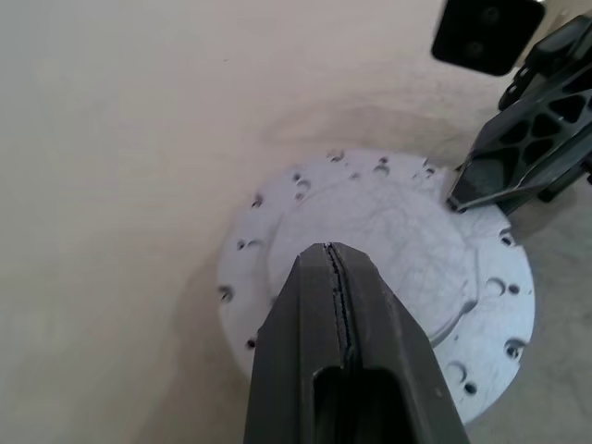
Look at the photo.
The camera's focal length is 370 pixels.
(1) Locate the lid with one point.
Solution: [388, 251]
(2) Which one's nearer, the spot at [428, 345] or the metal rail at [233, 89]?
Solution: I don't see any metal rail in this image.
